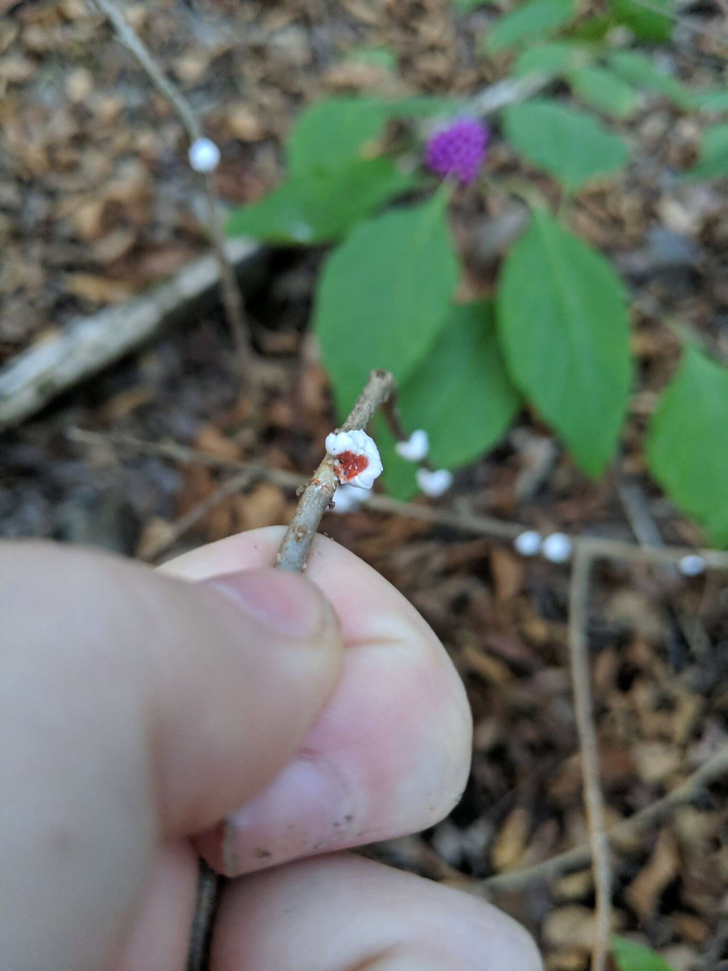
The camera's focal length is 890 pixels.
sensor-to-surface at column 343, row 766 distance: 0.238 meters
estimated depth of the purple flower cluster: 0.390 meters
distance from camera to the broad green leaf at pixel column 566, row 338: 0.352 meters
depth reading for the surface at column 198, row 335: 0.494 meters
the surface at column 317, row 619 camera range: 0.210 meters
